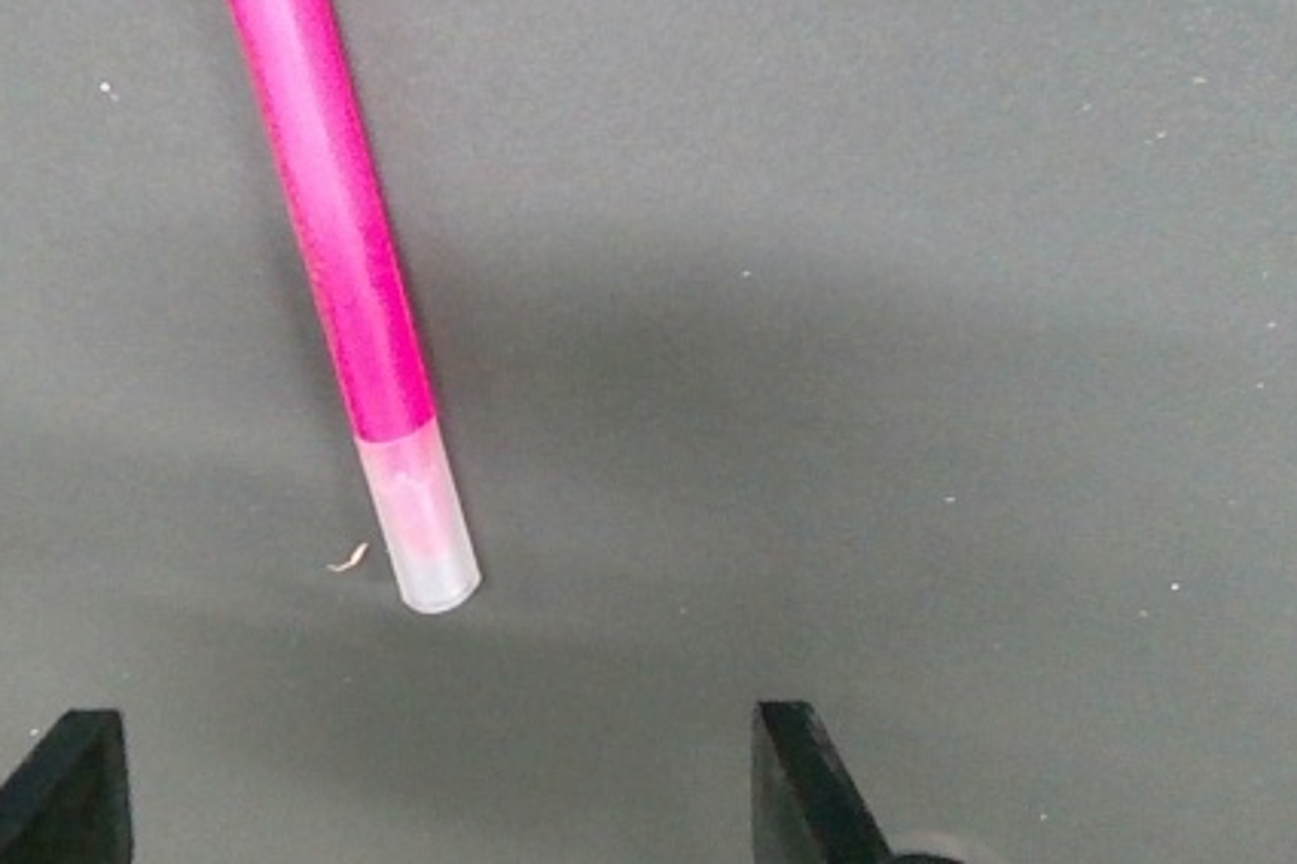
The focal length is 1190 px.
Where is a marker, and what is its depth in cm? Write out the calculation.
Pixel: (334, 212)
Endpoints: (300, 250), (388, 226)
Size in pixels = √((388 - 300)² + (250 - 226)²) = 91 px
Actual size ≈ 1.6 cm
Depth = focal length × actual size / size in pixels = 1190 × 1.6 / 91 = 20.9 cm
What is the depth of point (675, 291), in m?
0.22
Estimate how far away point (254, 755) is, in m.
0.25
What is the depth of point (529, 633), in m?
0.24
